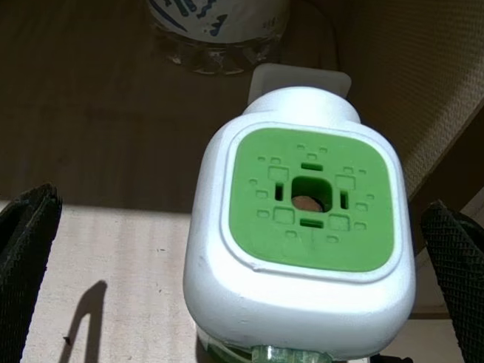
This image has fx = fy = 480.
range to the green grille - 0.114 m
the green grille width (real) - 0.036 m
